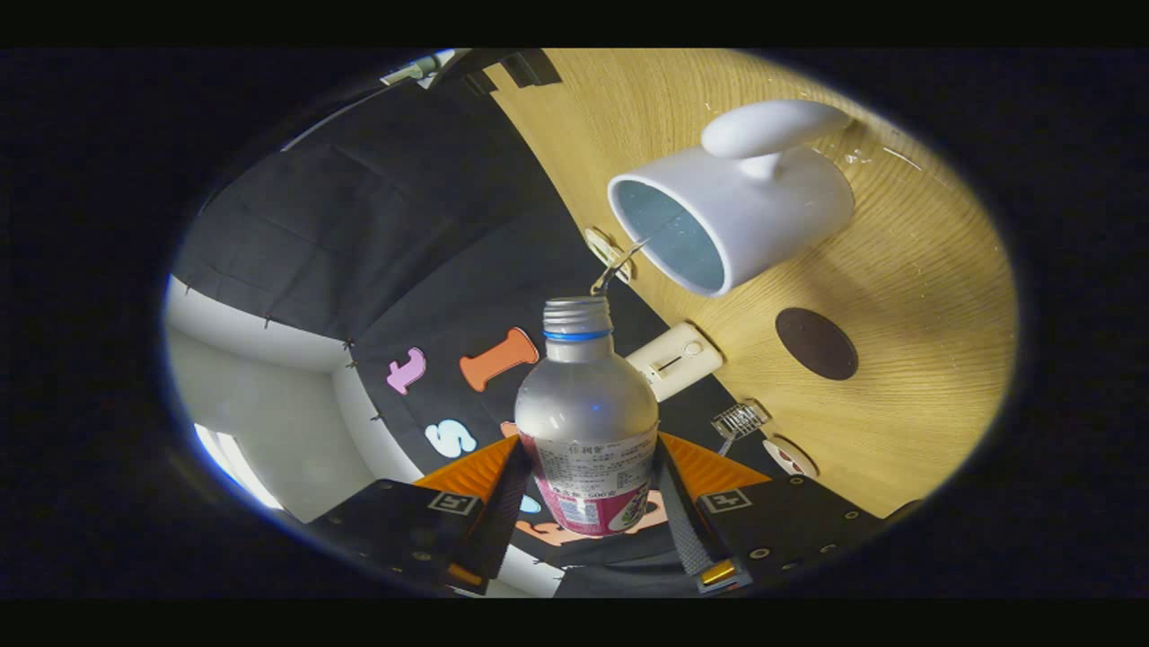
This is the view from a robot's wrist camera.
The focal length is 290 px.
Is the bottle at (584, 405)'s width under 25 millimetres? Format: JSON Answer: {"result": false}
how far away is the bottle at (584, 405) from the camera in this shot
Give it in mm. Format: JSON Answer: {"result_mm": 101}
